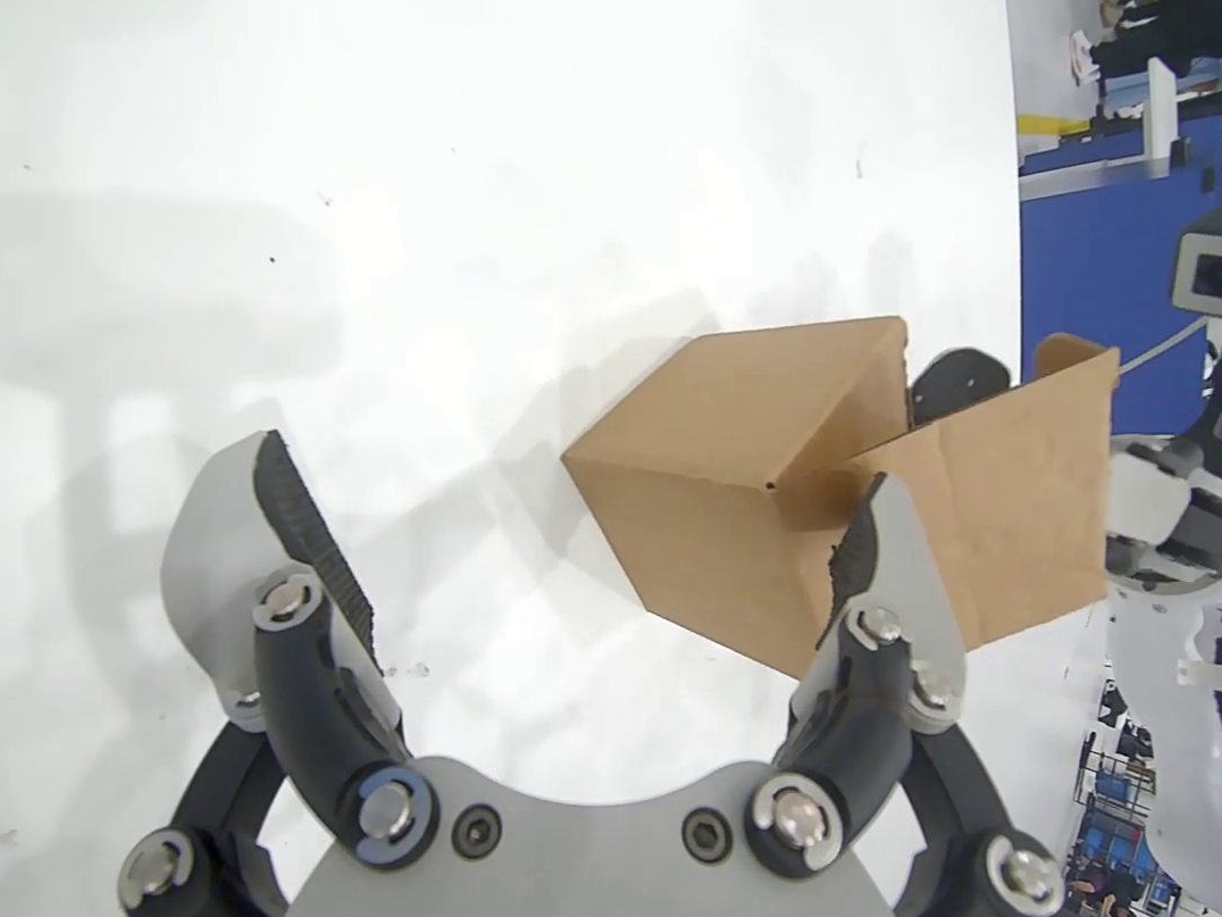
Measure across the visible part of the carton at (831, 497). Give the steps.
Physical span ≈ 14.0 cm
Endpoints: (597, 521), (1108, 470)
Span in pixels = √((1108 − 597)² + (521 − 470)²) = 514 px
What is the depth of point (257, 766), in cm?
7.8
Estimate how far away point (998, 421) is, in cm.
12.1
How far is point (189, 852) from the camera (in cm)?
6.5
